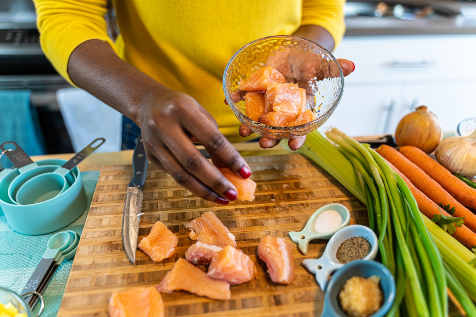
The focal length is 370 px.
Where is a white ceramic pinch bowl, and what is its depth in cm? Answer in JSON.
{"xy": [331, 252], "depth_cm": 44.7}
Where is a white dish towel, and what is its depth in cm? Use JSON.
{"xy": [89, 119], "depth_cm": 95.9}
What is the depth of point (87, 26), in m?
0.55
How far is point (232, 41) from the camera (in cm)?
57.8
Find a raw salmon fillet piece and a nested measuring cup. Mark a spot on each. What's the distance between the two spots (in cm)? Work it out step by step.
Raw salmon fillet piece: at (194, 281), depth ≈ 42.6 cm
Nested measuring cup: at (47, 179), depth ≈ 52.0 cm
Offset in the image plane ≈ 24.2 cm
Depth offset = 52.0 - 42.6 = 9.4 cm
Total distance = √(offset in the image plane² + depth offset²) = √(24.2² + 9.4²) = 26.0 cm
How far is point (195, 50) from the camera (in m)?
0.58
